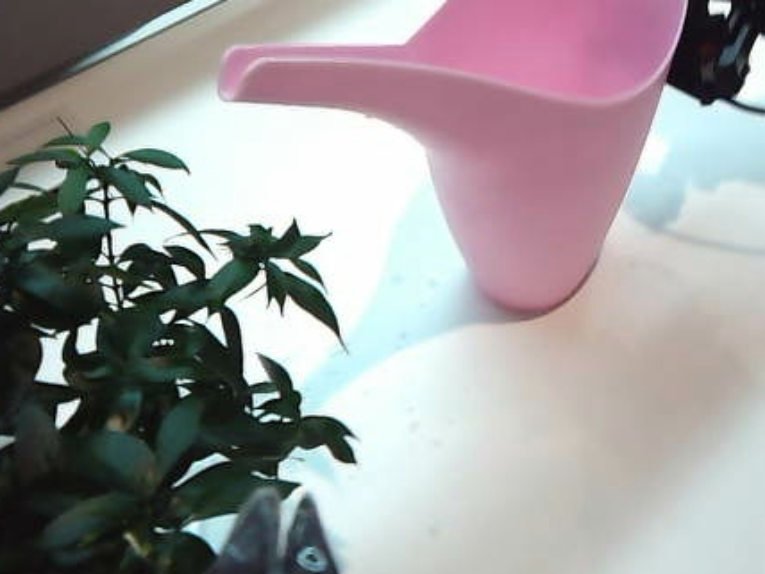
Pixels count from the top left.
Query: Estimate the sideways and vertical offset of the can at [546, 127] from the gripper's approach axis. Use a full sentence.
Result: The in-plane displacement from the gripper axis to the can at [546, 127] amounts to 9 centimeters to the right and 7 centimeters down.
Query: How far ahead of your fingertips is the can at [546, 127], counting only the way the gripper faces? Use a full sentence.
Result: The axial distance from the jaws to the can at [546, 127] is 28 centimeters.
